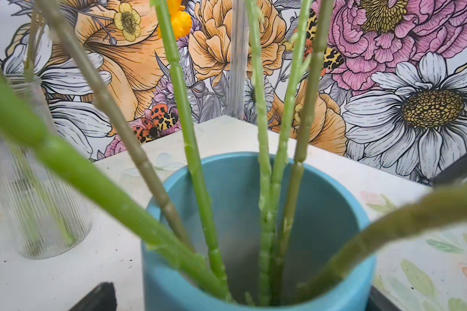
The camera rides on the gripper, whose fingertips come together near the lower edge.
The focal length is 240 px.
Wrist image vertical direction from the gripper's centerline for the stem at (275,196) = Up
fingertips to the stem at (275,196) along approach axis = 2.2 centimetres
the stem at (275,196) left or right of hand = Right
